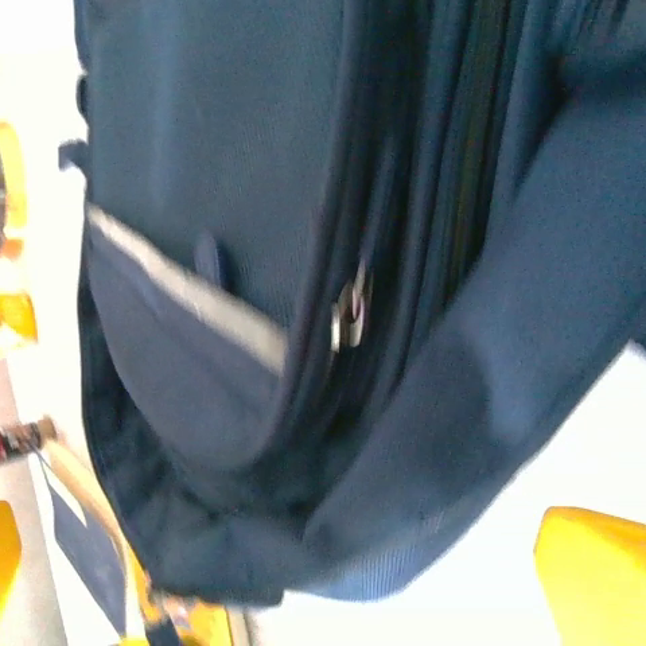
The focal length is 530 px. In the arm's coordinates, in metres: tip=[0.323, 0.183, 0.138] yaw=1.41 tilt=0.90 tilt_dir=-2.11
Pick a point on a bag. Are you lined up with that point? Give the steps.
Bag: at (248, 269)
Going straight down, the gripper lands at: (571, 402)
Gap right in the picture: about -0.070 m
Gap up in the picture: about 0.043 m
Picture right, in the arm's axes = (cos(yaw), sin(yaw)) = (cos(1.41), sin(1.41)) = (0.160, 0.987)
Picture up, in the arm's axes = (-sin(yaw), cos(yaw)) = (-0.987, 0.160)
Move = gap right * picture right + gap up * picture up = -0.070 * (0.160, 0.987) + 0.043 * (-0.987, 0.160) = (-0.054, -0.062) m
Target = tip + move = (0.323, 0.183) + (-0.054, -0.062) = (0.269, 0.121) m
Distance to move = sqrt((-0.054)^2 + (-0.062)^2) = 0.082 m
Lined up (within 0.02 m)? 0.082 >= 0.02, so no
